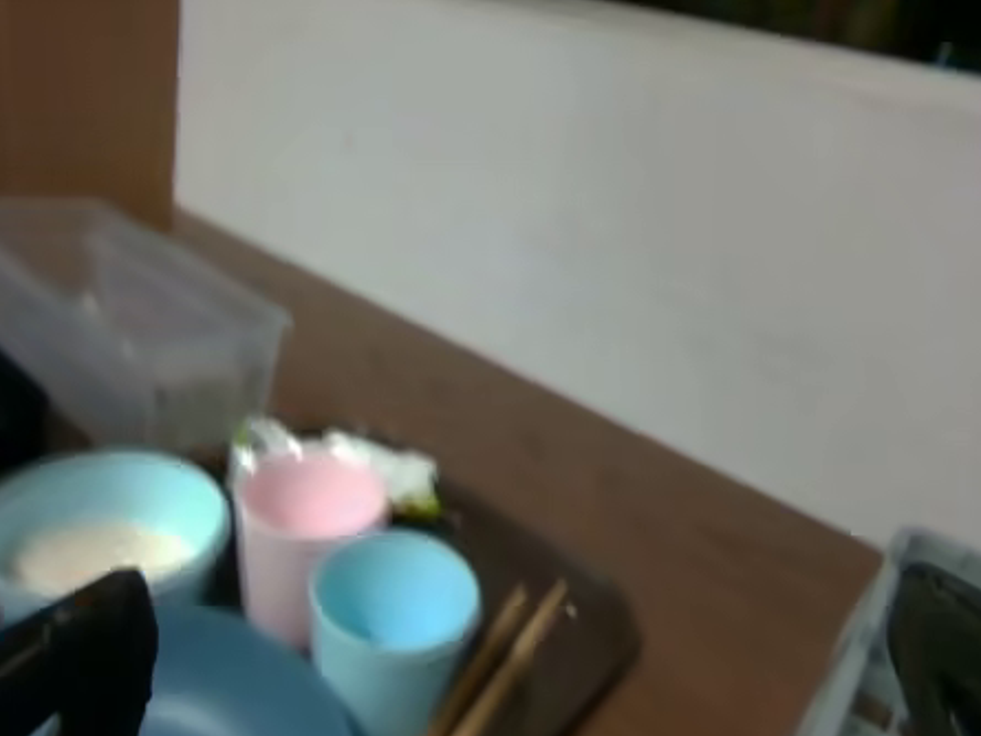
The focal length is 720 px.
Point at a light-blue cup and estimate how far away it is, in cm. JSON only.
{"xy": [393, 589], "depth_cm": 36.1}
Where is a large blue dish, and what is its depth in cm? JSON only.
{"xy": [241, 710], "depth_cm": 32.1}
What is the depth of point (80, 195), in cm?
95.1
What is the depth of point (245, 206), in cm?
97.4
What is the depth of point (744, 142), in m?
0.599
